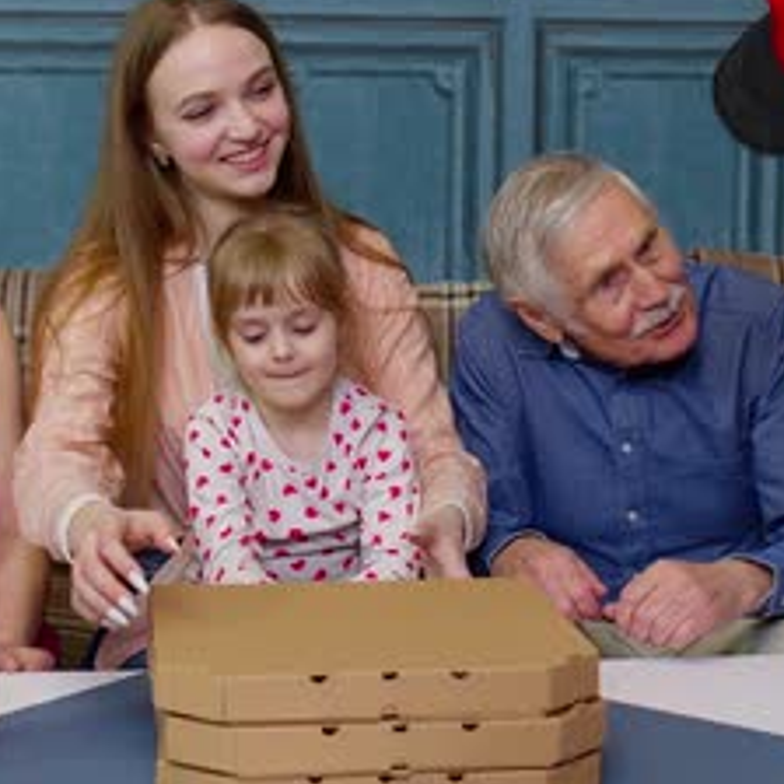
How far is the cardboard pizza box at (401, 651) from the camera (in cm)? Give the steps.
Opposite edges: (149, 660), (597, 651)
Real span ≈ 32.4 cm
Apparent span = √((597 − 149)² + (660 − 651)²) = 448 px
Focal length ≈ 2030 px
Depth = focal length × real span ÷ apparent span = 2030 × 32.4 ÷ 448 = 146.8 cm
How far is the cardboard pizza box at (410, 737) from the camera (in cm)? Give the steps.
Opposite edges: (156, 748), (604, 734)
Real span ≈ 31.8 cm
Apparent span = √((604 − 156)² + (748 − 734)²) = 448 px
Depth = focal length × real span ÷ apparent span = 2030 × 31.8 ÷ 448 = 144.1 cm
